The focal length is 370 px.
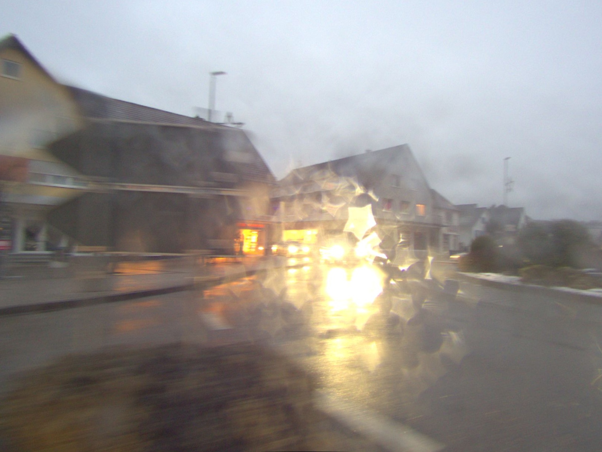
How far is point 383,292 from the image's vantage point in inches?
362

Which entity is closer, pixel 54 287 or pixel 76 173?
pixel 76 173

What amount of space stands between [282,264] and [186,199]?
16467mm

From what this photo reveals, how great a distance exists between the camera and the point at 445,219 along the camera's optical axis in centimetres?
4979

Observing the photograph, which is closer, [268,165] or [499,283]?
[499,283]

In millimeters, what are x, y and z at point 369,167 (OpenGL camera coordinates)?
(7975, 6534, -43176)

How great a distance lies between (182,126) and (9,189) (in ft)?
76.9

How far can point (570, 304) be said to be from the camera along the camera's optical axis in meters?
7.74

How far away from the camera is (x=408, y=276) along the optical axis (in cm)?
1211

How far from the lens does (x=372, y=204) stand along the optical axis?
131 ft

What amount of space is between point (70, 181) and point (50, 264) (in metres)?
0.56

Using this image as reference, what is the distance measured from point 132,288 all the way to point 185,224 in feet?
22.9

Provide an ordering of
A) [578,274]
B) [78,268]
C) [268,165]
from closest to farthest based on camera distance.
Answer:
[78,268], [578,274], [268,165]

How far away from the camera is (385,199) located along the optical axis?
41381 millimetres

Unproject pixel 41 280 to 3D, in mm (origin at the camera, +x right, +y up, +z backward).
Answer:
(-6721, -1366, -9697)

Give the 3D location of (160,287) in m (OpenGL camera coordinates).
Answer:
(-3.60, -1.51, -9.53)

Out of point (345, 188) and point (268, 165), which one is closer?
point (268, 165)

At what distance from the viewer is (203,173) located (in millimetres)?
2732

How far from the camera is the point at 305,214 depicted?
160 ft

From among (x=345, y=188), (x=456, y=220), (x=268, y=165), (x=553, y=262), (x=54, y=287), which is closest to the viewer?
(x=54, y=287)

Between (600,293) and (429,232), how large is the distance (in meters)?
41.7

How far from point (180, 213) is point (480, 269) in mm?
12891

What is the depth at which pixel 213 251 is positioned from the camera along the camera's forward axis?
273 centimetres
